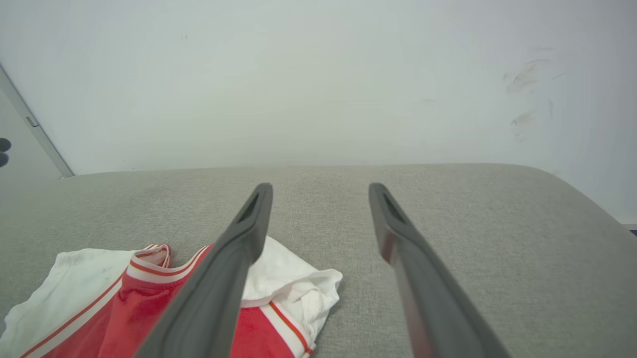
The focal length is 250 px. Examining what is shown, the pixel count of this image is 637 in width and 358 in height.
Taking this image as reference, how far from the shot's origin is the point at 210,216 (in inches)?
13.33

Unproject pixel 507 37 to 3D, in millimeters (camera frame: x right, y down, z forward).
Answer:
(365, -267, 447)

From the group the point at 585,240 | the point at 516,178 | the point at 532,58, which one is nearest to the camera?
the point at 585,240

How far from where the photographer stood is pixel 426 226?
0.938 ft

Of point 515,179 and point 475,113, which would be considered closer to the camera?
point 515,179

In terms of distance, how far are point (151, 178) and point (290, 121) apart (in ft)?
1.078

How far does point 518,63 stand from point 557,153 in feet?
0.808

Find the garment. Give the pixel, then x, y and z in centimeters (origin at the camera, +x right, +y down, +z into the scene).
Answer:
(125, 309), at (-16.2, 11.2, 19.7)

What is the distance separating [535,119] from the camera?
1.678 ft

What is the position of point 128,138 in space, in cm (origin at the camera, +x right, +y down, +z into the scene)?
(-56.5, -11.4, 71.0)

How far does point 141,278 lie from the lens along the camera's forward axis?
21.5 cm

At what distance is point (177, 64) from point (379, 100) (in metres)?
0.488

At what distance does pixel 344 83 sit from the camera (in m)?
0.538

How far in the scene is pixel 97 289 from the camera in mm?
251

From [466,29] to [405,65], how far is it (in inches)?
4.88

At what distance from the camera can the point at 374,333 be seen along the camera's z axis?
0.636 ft

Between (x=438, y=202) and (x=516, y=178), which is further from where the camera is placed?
(x=516, y=178)

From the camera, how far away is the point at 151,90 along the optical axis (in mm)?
619
